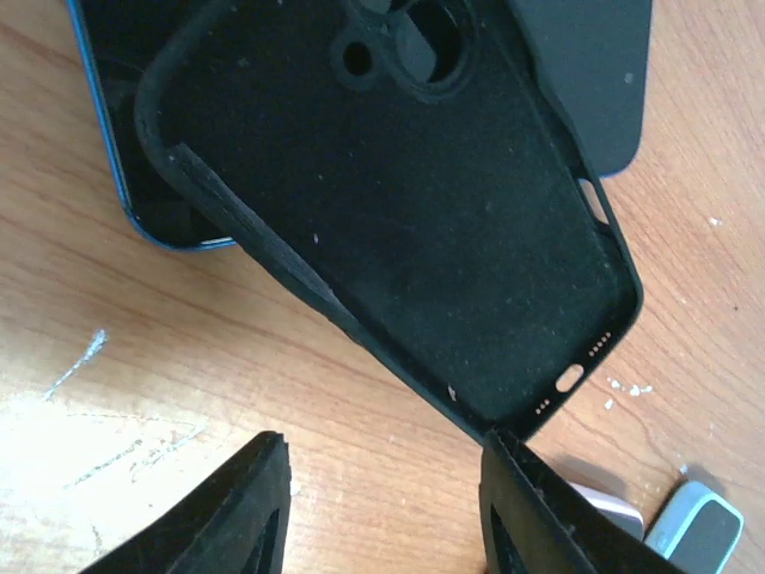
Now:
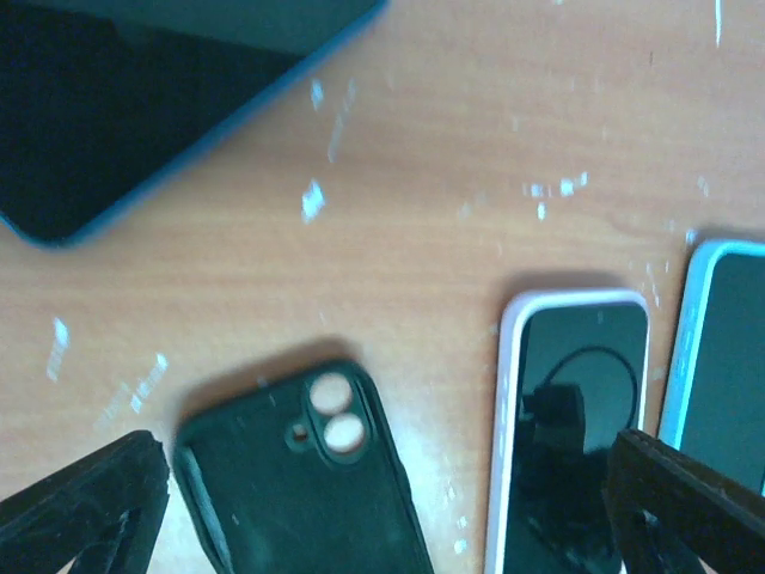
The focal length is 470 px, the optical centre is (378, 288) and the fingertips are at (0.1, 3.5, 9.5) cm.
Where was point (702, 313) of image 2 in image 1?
[672, 547]
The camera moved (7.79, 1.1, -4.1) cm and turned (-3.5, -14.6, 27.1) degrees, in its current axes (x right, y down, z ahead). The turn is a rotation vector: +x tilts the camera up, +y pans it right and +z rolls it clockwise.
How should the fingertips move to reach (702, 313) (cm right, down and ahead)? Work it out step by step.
In image 1: (672, 547)
Lens distortion: small
Corrected for the turn = (672, 547) rotated by (3.5, 14.6, -27.1) degrees = (972, 344)
Shift in x = 972 − 702 = 270 px
Pixels from centre = 972 − 378 = 594 px
Depth = (focal length × move right − pixels from centre × move ahead) / shift = (470 × 7.79 − 594 × (-4.1)) / 270 = (3661.3 − (-2435.4)) / 270 = 6096.7 / 270 = 22.6 cm
Right of the camera ≈ 15.8 cm
Down from the camera ≈ 1.2 cm
Offset = (right, down, depth) − fingertips = (15.8, 1.2, 22.6) − (0.1, 3.5, 9.5) = (15.7, -2.3, 13.1) cm
Between the fingers? no
